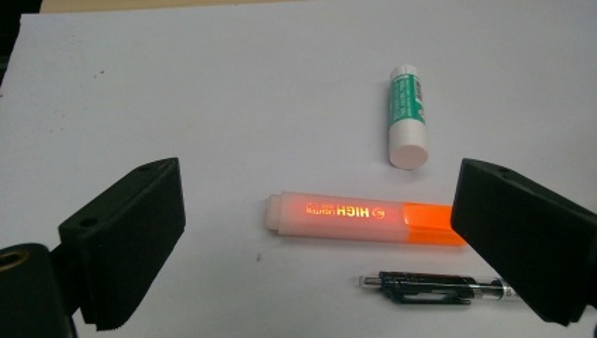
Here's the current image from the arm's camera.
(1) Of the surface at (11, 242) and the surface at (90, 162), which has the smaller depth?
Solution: surface at (11, 242)
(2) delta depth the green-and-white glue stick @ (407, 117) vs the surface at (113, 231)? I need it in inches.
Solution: 6.1
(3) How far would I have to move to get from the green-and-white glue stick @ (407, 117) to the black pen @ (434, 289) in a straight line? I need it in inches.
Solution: 4.5
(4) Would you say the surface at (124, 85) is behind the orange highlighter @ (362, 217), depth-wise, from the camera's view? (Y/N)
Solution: Y.
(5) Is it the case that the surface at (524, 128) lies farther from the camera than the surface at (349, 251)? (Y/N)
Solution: Y.
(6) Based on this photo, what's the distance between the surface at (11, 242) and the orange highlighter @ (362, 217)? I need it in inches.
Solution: 7.3
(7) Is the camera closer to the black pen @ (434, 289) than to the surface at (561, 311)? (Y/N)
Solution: N.
